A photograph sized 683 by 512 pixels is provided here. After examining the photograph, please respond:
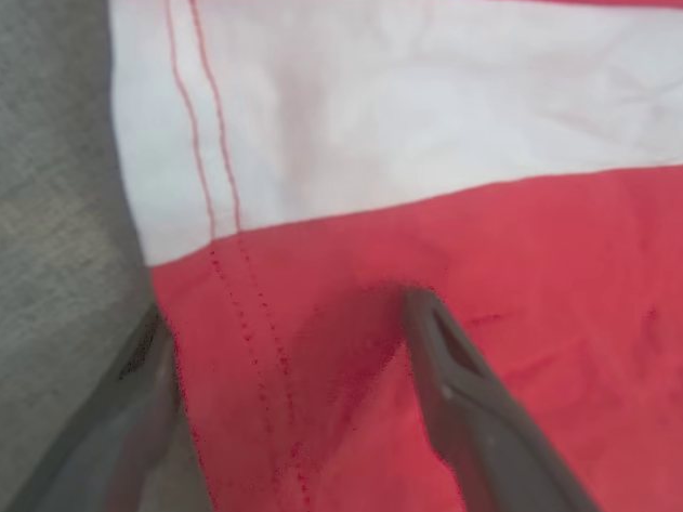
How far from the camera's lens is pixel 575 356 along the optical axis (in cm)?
15.6

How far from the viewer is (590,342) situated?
157mm

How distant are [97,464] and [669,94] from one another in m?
0.17

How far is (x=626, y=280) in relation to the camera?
0.522ft

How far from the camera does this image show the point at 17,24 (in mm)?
87

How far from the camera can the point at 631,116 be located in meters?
0.15

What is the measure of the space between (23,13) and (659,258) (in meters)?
0.17

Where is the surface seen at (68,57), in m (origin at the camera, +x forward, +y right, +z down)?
(0.092, -0.049, -0.036)

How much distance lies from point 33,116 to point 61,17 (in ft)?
0.06

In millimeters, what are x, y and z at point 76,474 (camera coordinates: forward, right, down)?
(67, -34, 28)

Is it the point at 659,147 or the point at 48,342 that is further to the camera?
the point at 659,147

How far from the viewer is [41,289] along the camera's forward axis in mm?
96

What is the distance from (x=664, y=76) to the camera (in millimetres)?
155

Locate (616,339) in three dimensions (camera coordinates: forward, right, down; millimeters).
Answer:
(162, 79, 24)

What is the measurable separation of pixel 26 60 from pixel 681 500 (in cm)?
21.1

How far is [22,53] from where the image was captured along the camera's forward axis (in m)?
0.09

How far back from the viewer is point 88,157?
0.315ft

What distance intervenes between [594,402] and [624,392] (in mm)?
12

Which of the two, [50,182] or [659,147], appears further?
[659,147]
